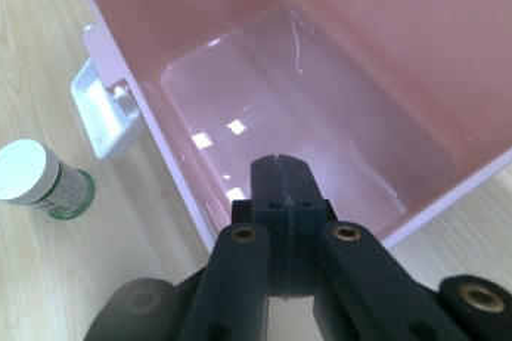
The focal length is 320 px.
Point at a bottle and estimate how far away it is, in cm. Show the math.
Pixel: (31, 180)
Opposite edges: (32, 205), (50, 149)
Span in pixels = sqrt((50 - 32)^2 + (205 - 149)^2) = 59 px
Real span: about 3.6 cm
Depth = focal length * real span / span in pixels = 320 * 3.6 / 59 = 19.5 cm
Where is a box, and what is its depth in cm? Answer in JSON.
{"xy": [391, 84], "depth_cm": 23.6}
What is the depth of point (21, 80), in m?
0.300
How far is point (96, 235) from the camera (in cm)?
22.8
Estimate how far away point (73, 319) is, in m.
0.206
